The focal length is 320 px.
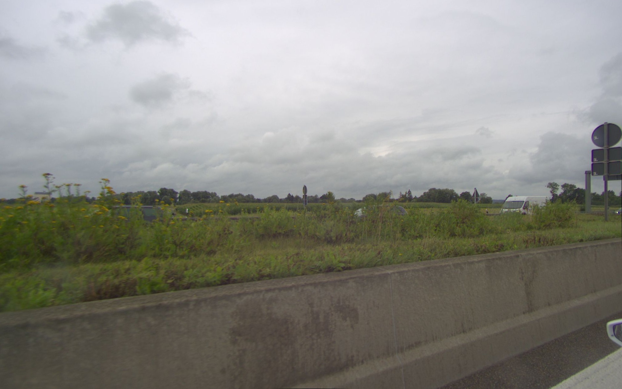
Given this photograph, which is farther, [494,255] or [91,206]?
[91,206]

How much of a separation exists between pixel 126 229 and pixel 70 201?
2.06 ft

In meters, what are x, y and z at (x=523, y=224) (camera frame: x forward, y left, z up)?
(7.19, -4.73, -0.59)

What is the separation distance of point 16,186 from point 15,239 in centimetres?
74

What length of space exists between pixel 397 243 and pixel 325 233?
3.19 feet

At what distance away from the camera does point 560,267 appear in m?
3.91

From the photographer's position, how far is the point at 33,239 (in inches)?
115

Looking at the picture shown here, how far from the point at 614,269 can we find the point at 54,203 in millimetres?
7441

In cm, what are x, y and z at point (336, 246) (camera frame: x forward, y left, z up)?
(366, -26, -54)

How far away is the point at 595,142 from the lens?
10.4 meters

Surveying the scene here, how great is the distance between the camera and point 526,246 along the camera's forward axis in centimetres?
386

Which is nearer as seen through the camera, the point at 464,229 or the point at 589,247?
the point at 589,247

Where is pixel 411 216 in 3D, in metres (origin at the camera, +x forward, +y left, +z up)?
(5.75, -1.77, -0.33)

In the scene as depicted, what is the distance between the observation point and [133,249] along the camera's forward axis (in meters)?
3.37

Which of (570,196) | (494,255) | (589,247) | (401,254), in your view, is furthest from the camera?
(570,196)

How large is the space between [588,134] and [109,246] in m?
13.5

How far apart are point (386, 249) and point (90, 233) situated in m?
2.89

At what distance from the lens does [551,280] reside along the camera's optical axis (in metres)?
3.77

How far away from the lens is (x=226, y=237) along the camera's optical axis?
3.78 meters

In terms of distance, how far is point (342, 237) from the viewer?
14.5 feet

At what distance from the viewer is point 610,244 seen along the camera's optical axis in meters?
4.78

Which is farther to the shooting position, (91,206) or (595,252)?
(595,252)

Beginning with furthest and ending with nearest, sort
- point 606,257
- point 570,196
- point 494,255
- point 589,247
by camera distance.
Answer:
point 570,196 → point 606,257 → point 589,247 → point 494,255
